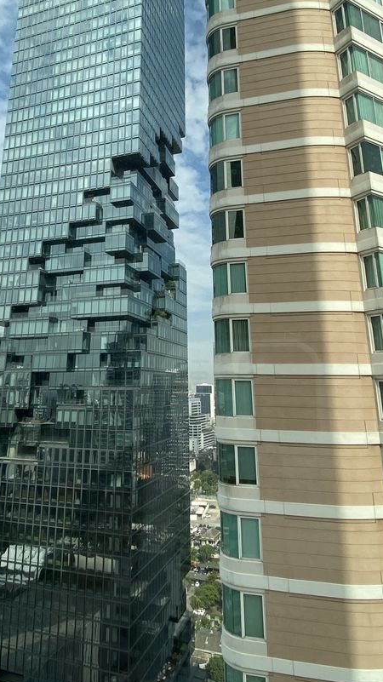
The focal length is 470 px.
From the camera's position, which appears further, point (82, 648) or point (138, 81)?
point (138, 81)

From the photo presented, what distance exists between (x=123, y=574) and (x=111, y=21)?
229 ft

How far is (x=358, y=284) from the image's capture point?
13883 millimetres

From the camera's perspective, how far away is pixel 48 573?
50794mm

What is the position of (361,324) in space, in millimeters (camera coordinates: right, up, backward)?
(4734, 538, -13715)

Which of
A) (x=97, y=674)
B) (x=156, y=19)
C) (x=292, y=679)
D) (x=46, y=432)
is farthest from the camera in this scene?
(x=156, y=19)

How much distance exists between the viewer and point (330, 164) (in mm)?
14085

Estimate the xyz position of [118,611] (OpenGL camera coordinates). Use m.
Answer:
(-6.89, -24.42, -47.42)

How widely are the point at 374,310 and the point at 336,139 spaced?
5.42 meters

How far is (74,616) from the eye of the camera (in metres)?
48.7

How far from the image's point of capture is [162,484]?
5908 centimetres

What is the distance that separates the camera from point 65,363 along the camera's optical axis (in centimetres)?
5812

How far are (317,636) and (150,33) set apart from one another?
7366 cm

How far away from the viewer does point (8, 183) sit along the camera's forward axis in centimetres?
6613

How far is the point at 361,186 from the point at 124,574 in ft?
146

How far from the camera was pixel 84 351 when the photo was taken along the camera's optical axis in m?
58.1

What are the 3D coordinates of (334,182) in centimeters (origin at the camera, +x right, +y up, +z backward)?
(432, 482, -1405)

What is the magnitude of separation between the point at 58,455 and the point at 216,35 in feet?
154

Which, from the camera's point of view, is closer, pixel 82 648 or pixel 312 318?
pixel 312 318

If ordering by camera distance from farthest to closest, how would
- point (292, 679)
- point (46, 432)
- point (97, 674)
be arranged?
point (46, 432)
point (97, 674)
point (292, 679)

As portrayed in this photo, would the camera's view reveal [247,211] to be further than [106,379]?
No

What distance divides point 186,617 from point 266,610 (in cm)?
5944

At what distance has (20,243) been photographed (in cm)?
6466
